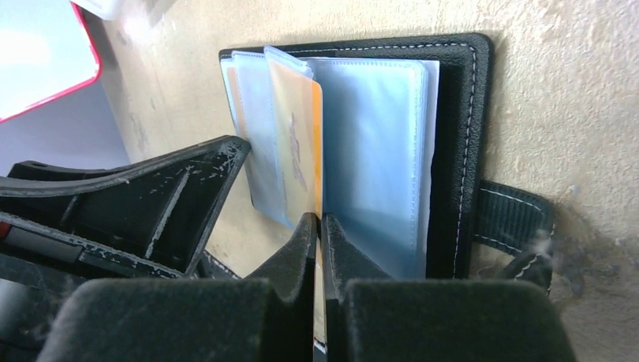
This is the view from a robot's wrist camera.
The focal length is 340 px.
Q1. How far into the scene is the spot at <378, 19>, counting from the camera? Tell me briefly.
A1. Close to 11.3 cm.

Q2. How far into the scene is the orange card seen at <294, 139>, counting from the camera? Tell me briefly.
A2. Looks like 15.1 cm.

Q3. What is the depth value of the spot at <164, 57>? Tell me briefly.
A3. Maybe 29.8 cm.

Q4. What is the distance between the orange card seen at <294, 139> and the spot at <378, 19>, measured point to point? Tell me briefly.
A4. Just about 6.0 cm.

